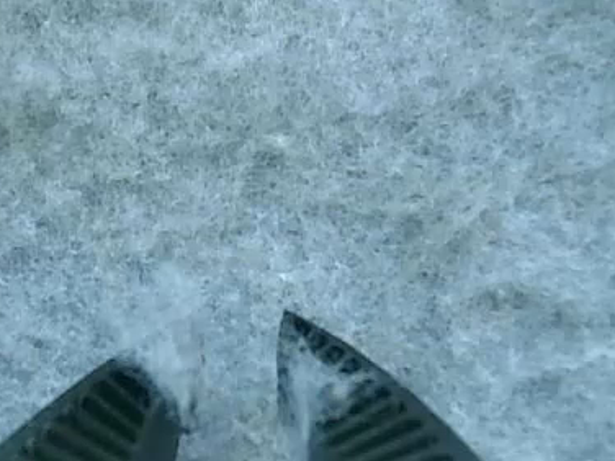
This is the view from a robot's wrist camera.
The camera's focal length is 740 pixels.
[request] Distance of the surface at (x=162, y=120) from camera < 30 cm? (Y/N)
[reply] Y.
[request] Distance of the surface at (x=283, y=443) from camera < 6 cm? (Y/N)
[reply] N.
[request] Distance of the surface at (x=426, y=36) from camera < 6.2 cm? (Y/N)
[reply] N.
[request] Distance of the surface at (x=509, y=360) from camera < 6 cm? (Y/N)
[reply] N.
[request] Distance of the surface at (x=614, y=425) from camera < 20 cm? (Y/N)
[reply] Y.
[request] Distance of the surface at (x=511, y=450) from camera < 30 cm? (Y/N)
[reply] Y.
